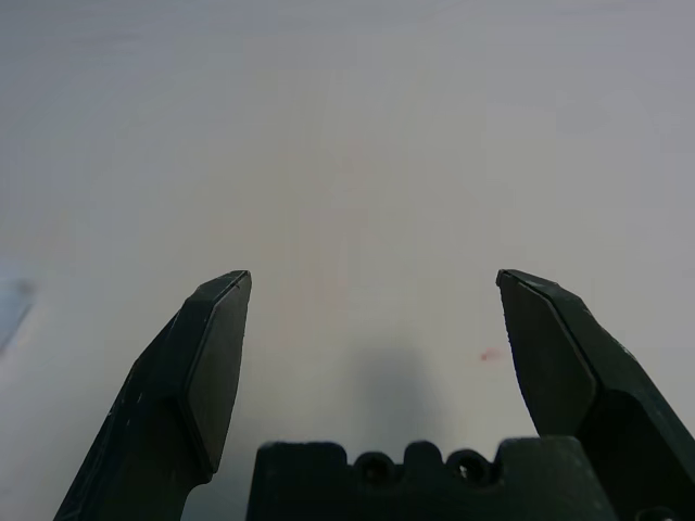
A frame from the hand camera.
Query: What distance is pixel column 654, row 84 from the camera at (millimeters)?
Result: I'd estimate 329 millimeters.
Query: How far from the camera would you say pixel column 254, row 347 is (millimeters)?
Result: Estimated at 213 millimeters.
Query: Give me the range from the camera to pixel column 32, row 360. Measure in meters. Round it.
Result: About 0.22 meters.
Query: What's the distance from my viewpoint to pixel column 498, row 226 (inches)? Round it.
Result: Pixel column 498, row 226 sits about 10 inches away.
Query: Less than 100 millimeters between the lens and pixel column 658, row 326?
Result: no
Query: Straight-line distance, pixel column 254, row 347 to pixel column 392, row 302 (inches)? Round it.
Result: Just about 3 inches.
